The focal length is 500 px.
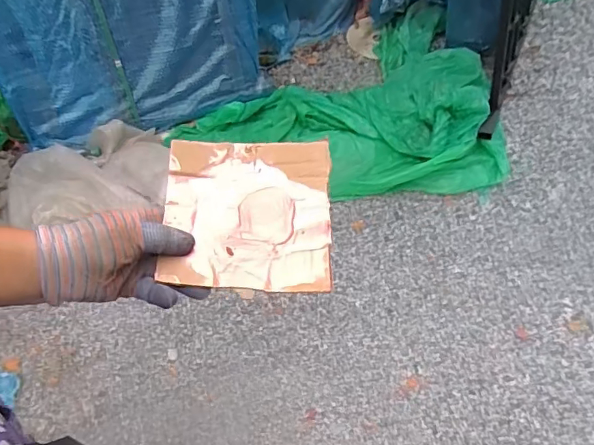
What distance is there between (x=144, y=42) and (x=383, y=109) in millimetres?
773

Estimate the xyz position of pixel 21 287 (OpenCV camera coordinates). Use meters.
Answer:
(-0.215, 0.051, 0.366)

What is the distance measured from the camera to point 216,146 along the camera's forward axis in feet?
1.564

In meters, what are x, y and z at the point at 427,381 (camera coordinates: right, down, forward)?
(0.334, 0.418, 1.348)

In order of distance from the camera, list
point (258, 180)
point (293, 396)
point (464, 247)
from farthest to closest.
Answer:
point (464, 247) > point (293, 396) > point (258, 180)

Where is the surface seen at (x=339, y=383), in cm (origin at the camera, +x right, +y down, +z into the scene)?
(10.4, 41.9, 131.2)

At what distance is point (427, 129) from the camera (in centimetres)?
163.9

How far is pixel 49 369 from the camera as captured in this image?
1230 mm

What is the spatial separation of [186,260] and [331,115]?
126.9cm

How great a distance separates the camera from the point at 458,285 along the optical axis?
1492mm

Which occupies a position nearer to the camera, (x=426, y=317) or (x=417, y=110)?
(x=426, y=317)

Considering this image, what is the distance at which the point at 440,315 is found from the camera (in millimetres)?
1444

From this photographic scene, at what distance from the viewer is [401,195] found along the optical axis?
1.613 m

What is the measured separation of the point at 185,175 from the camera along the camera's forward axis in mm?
467

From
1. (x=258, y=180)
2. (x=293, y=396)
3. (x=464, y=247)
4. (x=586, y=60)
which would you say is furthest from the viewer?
(x=586, y=60)

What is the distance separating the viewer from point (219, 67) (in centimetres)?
154.2

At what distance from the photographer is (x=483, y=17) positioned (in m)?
1.848

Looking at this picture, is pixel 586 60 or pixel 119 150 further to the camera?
pixel 586 60

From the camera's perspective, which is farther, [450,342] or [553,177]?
[553,177]

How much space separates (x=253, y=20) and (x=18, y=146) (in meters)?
0.829

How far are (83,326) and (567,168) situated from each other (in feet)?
5.289

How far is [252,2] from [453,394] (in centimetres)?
125.0

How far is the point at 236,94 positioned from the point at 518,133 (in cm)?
98.6
